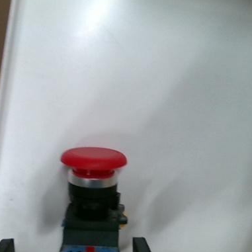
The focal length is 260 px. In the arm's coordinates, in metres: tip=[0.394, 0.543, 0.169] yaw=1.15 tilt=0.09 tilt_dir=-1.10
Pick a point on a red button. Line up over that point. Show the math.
Red button: at (92, 213)
Where the gripper would land: (73, 247)
Gap right in the picture: about 0.014 m
Gap up in the picture: about 0.028 m
Picture right, in the arm's axes = (cos(yaw), sin(yaw)) = (cos(1.15), sin(1.15)) = (0.408, 0.913)
Picture up, in the arm's axes = (-sin(yaw), cos(yaw)) = (-0.913, 0.408)
Move = gap right * picture right + gap up * picture up = 0.014 * (0.408, 0.913) + 0.028 * (-0.913, 0.408) = (-0.020, 0.024) m
New position = tip + move = (0.394, 0.543) + (-0.020, 0.024) = (0.374, 0.567) m
Distance to move = sqrt((-0.020)^2 + 0.024^2) = 0.031 m
Lined up to begin with (within 0.02 m)? 0.031 >= 0.02, so no
